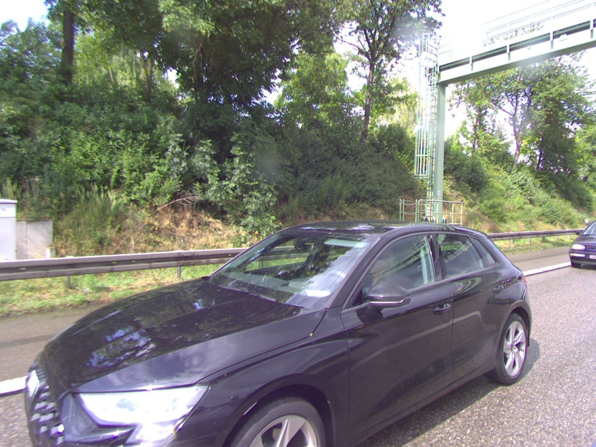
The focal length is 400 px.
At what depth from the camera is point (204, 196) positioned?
40.9 feet

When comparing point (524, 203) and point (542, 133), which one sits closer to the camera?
point (524, 203)

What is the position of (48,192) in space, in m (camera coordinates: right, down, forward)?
(-6.27, -0.75, 10.25)

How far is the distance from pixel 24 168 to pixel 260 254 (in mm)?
9613

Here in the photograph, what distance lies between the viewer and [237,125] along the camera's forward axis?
12608 mm

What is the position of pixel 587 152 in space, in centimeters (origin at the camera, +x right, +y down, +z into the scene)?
(3383, -796, 4536)

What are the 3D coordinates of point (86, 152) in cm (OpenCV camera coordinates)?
(-579, -189, 1112)

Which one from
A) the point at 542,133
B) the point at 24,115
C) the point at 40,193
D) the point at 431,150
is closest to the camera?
the point at 40,193

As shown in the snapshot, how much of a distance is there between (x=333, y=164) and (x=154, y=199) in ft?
29.6

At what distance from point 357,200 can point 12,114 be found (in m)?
12.7

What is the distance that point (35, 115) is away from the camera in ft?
37.2

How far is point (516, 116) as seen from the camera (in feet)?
111

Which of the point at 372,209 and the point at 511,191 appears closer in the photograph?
the point at 372,209

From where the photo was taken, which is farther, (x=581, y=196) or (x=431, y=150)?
(x=581, y=196)

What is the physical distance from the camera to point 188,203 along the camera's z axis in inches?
489

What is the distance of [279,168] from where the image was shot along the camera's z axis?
15.8 m

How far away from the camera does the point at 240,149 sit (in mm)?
12684

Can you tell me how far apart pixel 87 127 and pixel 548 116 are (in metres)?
34.7

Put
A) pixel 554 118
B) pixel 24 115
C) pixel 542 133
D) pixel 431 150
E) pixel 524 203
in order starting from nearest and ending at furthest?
pixel 24 115, pixel 431 150, pixel 524 203, pixel 554 118, pixel 542 133

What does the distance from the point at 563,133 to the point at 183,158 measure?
125ft

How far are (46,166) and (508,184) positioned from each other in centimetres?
2845

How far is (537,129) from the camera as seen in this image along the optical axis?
125 feet

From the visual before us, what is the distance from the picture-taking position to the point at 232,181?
12704 mm
